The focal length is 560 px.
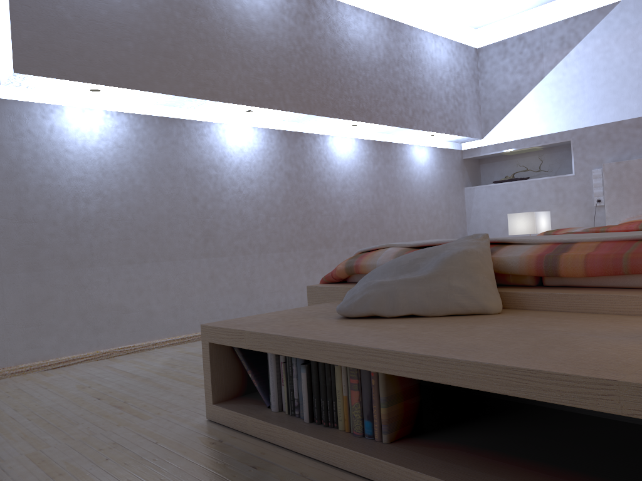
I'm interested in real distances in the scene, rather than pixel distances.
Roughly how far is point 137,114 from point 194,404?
179cm

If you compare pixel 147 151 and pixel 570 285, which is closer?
pixel 570 285

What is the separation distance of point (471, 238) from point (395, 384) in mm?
733

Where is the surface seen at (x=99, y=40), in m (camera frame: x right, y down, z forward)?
(-1.09, -0.98, 2.73)

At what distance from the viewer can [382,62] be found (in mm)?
4173

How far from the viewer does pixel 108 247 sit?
9.64 ft

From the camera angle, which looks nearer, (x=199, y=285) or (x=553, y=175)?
(x=199, y=285)

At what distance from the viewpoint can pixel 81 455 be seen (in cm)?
153

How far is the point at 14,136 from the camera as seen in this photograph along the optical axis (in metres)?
2.66

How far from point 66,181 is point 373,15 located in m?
2.54

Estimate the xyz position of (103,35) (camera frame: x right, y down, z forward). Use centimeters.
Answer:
(-107, -101, 274)

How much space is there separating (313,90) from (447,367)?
2.89m

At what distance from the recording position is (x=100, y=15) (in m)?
2.74

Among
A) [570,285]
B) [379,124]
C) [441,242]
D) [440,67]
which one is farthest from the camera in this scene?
[440,67]

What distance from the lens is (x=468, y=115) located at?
494cm

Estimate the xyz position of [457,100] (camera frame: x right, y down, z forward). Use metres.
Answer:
(1.18, -1.22, 4.83)

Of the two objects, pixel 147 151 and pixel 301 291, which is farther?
pixel 301 291

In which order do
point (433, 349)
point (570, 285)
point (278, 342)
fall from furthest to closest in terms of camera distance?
point (570, 285)
point (278, 342)
point (433, 349)

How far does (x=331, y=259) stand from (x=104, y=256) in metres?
1.65

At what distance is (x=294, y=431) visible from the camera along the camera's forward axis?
145cm

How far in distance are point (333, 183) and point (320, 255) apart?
54 cm

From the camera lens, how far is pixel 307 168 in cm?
392

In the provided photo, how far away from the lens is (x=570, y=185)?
178 inches
